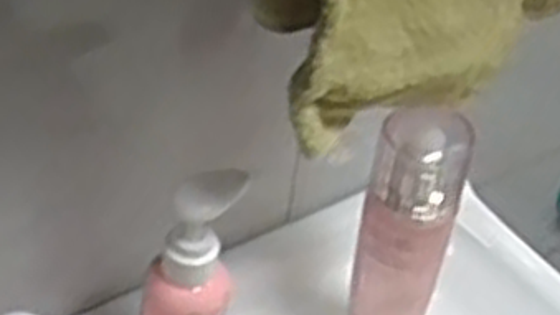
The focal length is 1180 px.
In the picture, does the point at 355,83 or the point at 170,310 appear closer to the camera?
the point at 355,83

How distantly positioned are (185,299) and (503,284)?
236 mm

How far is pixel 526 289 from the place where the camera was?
0.706m

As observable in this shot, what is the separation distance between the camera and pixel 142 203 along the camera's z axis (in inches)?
26.59

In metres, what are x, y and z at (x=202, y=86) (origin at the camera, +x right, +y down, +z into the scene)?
(-0.044, -0.041, 0.676)

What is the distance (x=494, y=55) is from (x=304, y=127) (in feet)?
0.310

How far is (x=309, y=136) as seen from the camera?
0.469 meters

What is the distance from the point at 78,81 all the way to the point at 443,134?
0.695 ft

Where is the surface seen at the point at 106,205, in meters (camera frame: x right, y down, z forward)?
(-0.099, 0.027, 0.669)

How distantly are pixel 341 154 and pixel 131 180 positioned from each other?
0.152m

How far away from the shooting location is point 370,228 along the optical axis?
59.7 cm

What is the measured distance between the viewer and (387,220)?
1.919ft

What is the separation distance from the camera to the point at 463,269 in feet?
2.347

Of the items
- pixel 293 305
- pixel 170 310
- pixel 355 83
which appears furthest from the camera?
pixel 293 305

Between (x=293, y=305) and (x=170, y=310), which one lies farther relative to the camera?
(x=293, y=305)

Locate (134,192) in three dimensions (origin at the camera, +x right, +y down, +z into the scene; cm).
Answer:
(-8.3, 2.0, 67.2)

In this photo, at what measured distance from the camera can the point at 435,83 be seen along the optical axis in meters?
0.484

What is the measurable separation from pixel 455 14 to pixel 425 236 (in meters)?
0.144

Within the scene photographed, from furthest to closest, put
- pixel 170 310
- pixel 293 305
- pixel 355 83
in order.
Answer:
pixel 293 305 > pixel 170 310 > pixel 355 83

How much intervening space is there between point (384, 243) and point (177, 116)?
15.4cm

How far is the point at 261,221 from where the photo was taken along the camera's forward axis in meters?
0.701

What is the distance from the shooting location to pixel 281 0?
1.477 ft
